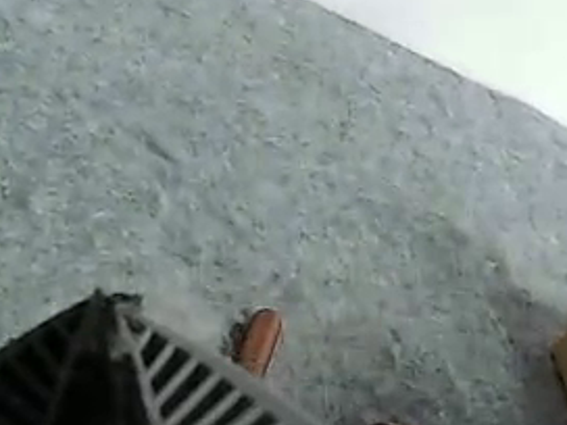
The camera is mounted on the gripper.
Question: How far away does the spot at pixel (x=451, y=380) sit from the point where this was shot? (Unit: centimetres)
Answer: 33.4 cm

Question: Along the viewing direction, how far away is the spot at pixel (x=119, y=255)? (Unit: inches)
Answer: 10.8 in

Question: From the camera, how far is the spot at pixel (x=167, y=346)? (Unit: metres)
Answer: 0.118 m

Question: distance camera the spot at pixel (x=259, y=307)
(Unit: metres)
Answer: 0.298 m

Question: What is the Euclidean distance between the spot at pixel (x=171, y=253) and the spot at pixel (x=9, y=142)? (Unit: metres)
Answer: 0.060 m

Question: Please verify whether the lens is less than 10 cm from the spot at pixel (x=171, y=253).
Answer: No

